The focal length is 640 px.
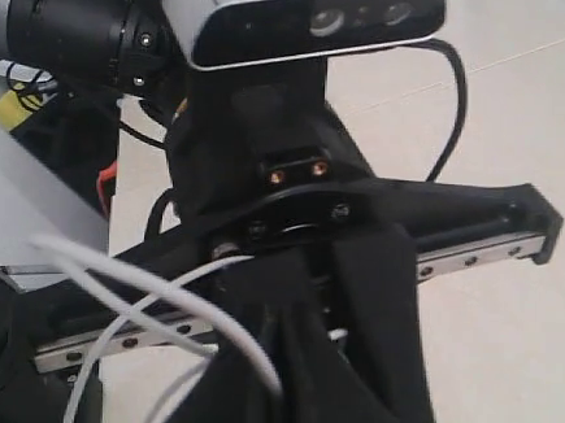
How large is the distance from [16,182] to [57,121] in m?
0.17

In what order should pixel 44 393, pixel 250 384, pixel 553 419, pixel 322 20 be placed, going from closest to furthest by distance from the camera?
1. pixel 250 384
2. pixel 322 20
3. pixel 553 419
4. pixel 44 393

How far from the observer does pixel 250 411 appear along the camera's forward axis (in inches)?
3.22

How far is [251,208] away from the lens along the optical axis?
181 mm

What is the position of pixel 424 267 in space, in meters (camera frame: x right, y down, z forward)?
(0.045, 0.018, 0.204)

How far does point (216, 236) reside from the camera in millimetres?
184

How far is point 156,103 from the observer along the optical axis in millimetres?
288

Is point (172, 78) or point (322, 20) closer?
point (322, 20)

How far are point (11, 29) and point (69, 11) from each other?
2.7 cm

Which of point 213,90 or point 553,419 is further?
point 553,419

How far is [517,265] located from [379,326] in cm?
46.9

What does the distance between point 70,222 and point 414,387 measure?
1.38m

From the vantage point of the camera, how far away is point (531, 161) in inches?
27.23

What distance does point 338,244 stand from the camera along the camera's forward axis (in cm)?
17.7

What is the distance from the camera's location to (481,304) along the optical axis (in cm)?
56.7

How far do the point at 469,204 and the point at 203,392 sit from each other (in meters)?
0.14

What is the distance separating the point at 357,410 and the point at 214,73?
13.6 centimetres

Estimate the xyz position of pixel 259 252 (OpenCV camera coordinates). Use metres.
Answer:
(-0.007, 0.012, 0.184)

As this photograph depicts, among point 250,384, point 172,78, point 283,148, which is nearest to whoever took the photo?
point 250,384

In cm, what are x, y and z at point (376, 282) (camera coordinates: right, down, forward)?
(2.4, 1.8, 16.8)

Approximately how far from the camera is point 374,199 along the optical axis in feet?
0.62

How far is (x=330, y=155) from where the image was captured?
0.19 meters
